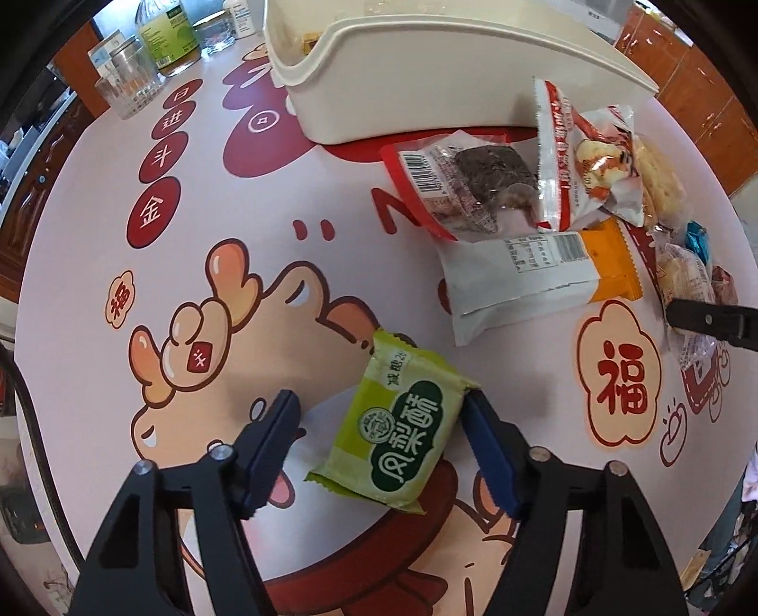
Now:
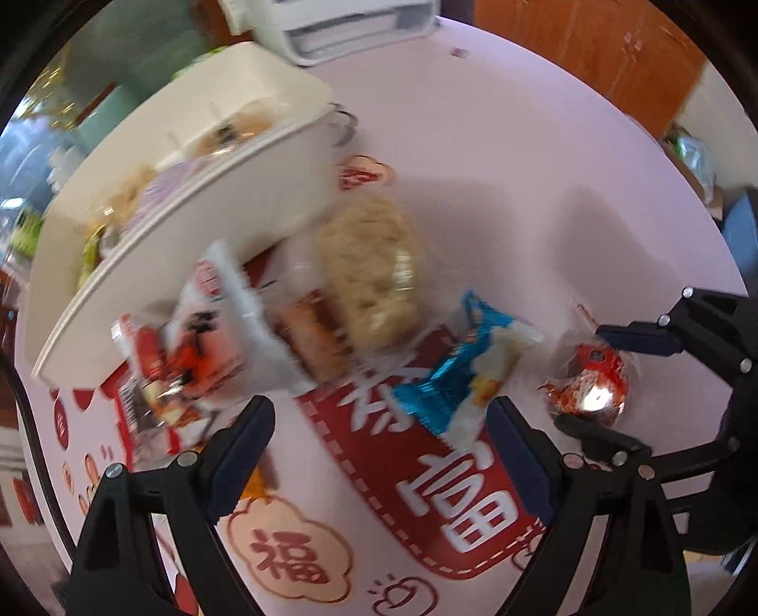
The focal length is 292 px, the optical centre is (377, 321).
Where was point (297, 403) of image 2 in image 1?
[628, 233]
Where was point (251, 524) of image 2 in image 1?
[602, 334]
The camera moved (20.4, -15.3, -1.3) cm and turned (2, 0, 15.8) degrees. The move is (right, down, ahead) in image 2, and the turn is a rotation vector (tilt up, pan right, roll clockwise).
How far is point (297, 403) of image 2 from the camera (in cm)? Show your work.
Same point in image 1: (628, 233)
Lens distortion: too large to triangulate
Depth by eye ≈ 16.0 cm
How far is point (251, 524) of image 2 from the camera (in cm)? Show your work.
Same point in image 1: (602, 334)
Lens distortion: too large to triangulate
Depth by eye ≈ 14.0 cm
